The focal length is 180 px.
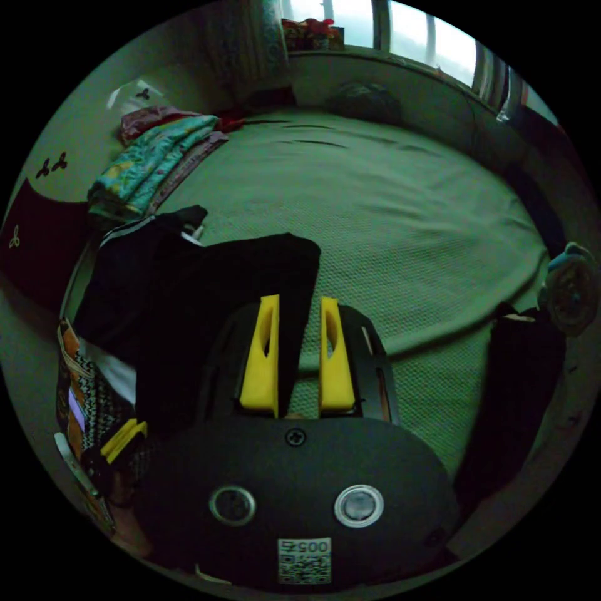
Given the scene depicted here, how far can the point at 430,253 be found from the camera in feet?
0.949

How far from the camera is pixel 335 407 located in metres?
0.062

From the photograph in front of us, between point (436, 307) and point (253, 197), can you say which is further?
point (253, 197)

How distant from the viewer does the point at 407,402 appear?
0.216m

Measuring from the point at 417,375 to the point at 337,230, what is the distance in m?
0.291

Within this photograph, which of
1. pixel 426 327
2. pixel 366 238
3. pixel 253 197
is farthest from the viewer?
pixel 253 197

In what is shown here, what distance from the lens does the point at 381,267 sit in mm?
285

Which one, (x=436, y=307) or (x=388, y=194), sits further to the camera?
(x=388, y=194)

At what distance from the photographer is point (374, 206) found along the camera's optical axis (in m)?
0.336

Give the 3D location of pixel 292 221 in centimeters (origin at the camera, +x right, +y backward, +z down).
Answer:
(-1.9, -33.1, -17.1)

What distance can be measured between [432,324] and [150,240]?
0.542m

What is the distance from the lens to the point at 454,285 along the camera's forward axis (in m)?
0.266

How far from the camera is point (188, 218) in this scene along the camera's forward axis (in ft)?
0.996

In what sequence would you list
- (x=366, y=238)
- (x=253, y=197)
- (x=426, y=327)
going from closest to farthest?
(x=426, y=327)
(x=366, y=238)
(x=253, y=197)

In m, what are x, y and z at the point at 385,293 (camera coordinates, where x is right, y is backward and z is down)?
(0.137, -0.269, -0.020)

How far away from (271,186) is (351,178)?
20.9cm

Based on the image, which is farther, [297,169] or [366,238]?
[297,169]

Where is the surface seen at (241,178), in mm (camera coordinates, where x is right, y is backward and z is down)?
(-176, -417, -372)

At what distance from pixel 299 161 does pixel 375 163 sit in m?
0.234

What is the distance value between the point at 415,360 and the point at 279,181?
49.3 centimetres

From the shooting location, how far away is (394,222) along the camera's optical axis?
12.52 inches

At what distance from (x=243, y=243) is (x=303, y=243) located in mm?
112

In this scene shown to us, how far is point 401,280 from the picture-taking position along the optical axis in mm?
275
